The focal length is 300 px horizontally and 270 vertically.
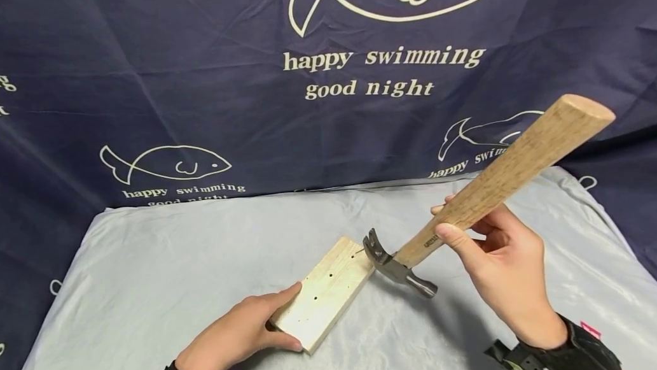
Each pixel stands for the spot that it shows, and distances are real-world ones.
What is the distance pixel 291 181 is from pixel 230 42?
305mm

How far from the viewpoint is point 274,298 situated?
403 millimetres

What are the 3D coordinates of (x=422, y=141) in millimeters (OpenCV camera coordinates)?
(161, -81, 527)

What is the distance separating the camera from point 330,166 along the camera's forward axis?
0.568 m

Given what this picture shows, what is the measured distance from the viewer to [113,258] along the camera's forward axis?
54.3 centimetres

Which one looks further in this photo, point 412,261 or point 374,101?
point 374,101

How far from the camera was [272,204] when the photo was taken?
25.20 inches

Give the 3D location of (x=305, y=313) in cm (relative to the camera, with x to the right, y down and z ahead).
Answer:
(-3.5, 21.5, 43.7)

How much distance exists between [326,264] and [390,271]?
0.115 m

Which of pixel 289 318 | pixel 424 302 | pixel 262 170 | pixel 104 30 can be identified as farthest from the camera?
pixel 262 170

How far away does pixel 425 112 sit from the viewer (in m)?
0.467

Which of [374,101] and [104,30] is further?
[374,101]

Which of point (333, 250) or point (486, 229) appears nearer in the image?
point (486, 229)

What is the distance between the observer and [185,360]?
0.309 metres

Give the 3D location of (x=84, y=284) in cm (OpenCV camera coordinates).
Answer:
(-44.7, 20.1, 50.4)

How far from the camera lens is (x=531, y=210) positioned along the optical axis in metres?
0.617

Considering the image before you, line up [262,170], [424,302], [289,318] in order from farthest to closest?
[262,170]
[424,302]
[289,318]

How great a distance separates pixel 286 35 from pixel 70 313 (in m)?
0.603

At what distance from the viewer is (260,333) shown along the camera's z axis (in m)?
0.366

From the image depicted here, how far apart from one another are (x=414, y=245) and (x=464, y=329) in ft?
0.681

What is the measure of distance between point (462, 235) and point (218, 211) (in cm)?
49.3

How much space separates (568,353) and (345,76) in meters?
0.416

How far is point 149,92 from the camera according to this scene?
405 millimetres
